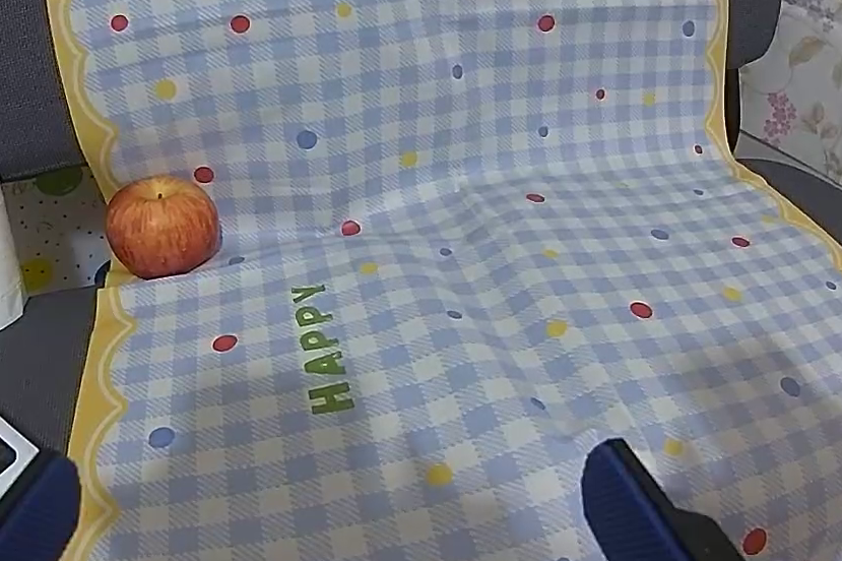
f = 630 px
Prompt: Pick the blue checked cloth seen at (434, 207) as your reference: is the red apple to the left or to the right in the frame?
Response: left

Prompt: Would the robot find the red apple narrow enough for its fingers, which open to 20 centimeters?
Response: Yep

